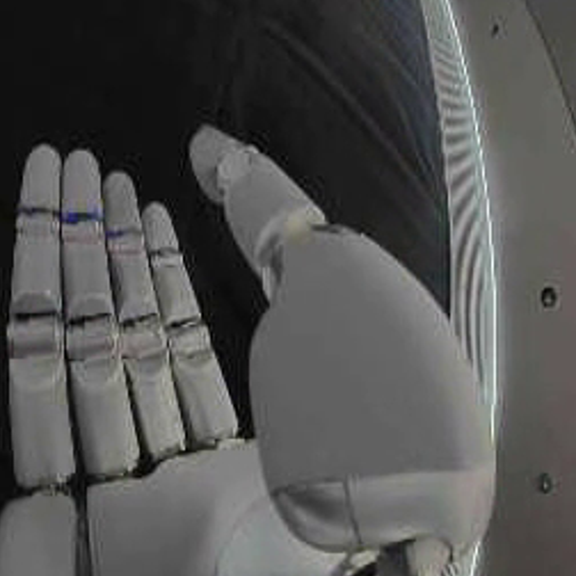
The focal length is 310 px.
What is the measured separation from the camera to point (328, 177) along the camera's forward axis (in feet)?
2.808

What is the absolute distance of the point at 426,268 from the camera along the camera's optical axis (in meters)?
1.160

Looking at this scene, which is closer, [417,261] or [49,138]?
[49,138]

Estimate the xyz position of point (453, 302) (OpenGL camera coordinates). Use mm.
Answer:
(704, -56, -1231)

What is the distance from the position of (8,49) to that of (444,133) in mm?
1748

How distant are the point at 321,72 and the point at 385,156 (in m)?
0.338

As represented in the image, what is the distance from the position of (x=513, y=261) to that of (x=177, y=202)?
4.662 ft

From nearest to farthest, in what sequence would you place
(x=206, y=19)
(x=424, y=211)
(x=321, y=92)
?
(x=206, y=19) → (x=321, y=92) → (x=424, y=211)

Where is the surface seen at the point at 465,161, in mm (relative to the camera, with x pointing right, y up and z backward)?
(917, 498, -1411)

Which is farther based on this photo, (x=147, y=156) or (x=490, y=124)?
(x=490, y=124)

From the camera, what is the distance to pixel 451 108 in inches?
58.34

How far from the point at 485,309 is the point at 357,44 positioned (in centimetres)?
105.1

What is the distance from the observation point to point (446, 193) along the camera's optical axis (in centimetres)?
137.5

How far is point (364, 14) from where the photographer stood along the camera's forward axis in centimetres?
113.8

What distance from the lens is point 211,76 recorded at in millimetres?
635

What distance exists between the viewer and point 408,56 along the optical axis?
1.361 metres

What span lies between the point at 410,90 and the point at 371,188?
25.52 inches

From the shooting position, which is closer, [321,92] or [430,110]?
[321,92]

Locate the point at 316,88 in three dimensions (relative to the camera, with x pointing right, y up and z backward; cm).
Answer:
(9.7, 48.1, -86.6)

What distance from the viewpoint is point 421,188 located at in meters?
1.219

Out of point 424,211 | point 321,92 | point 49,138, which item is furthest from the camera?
point 424,211

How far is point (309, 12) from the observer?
89.7cm

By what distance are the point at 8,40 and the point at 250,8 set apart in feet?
2.053
